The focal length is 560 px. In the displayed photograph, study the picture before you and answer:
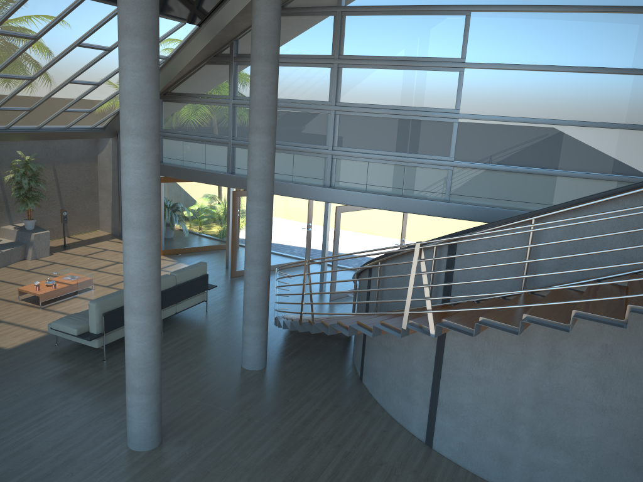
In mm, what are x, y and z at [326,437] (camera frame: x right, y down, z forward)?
(57, 2369, 6702)

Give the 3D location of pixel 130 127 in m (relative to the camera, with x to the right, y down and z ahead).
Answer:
(-1.85, -1.10, 5.39)

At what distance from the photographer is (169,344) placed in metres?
8.94

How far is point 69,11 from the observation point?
8408 mm

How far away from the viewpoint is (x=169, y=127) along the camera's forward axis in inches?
536

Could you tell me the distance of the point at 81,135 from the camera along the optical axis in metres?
13.8

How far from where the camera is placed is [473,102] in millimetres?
10142

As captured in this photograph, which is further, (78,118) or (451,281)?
(78,118)

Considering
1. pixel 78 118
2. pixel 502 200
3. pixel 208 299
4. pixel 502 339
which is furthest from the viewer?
pixel 78 118

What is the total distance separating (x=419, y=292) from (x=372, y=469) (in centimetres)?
205

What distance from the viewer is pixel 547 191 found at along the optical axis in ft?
33.0

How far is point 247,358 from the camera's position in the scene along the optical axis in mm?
8254

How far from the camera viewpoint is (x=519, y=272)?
5524 mm

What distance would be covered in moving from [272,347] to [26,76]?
6.52m

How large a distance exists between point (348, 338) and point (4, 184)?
931cm

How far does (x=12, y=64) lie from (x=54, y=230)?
6289 millimetres

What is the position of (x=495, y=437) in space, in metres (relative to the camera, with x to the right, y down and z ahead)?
(1.86, 2.09, 5.94)

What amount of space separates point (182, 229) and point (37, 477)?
8.87 metres

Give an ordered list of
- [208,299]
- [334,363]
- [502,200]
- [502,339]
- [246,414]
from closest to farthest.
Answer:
[502,339]
[246,414]
[334,363]
[502,200]
[208,299]

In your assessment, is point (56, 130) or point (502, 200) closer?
point (502, 200)

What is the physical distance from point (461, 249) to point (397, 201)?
481 centimetres

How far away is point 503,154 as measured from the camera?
33.3 ft

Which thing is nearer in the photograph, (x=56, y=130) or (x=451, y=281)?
(x=451, y=281)
